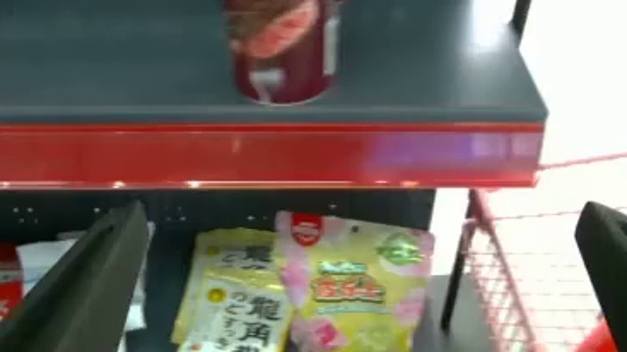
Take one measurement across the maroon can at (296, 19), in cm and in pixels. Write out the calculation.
Real span ≈ 6.2 cm
Edge pixels: (228, 19), (339, 19)
Span in the image = 339 - 228 = 111 px
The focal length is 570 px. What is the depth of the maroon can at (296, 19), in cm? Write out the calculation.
Depth = focal length · real span / span in the image = 570 · 6.2 / 111 = 31.8 cm
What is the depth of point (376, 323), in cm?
62.7
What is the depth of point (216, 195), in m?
0.81
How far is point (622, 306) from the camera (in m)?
0.11
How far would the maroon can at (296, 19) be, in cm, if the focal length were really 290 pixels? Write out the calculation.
Depth = focal length · real span / span in the image = 290 · 6.2 / 111 = 16.2 cm
